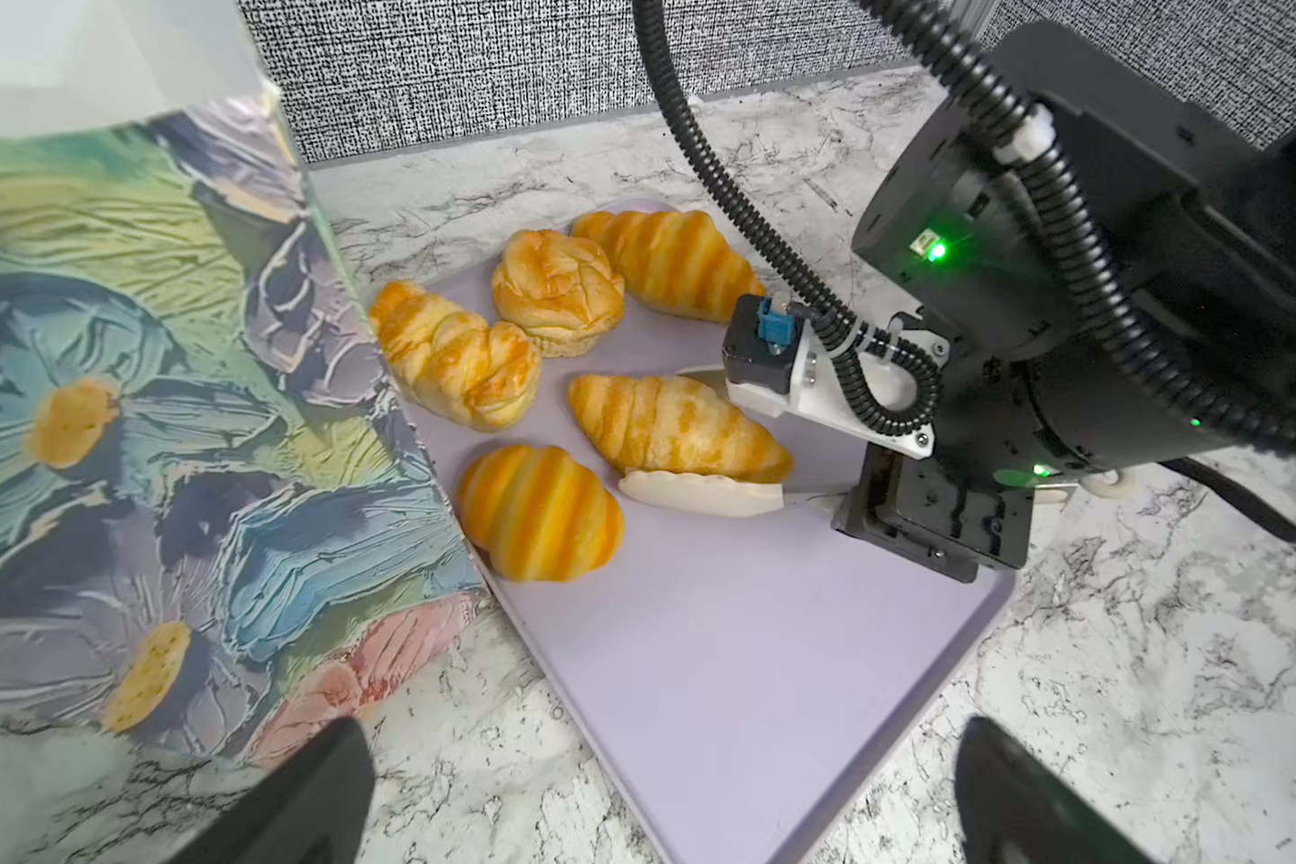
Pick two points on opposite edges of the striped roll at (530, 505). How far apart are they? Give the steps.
True span ~ 7.8 cm
Edges: (489, 452), (584, 574)
Apparent span = sqrt((584 - 489)**2 + (574 - 452)**2) = 155 px
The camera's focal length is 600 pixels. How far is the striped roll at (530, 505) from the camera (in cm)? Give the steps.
Depth = focal length * true span / apparent span = 600 * 7.8 / 155 = 30.2 cm
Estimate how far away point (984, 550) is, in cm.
24.7
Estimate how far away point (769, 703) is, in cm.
31.2
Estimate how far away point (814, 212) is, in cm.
53.2
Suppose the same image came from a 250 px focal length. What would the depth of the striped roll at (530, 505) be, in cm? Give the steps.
Depth = focal length * true span / apparent span = 250 * 7.8 / 155 = 12.6 cm
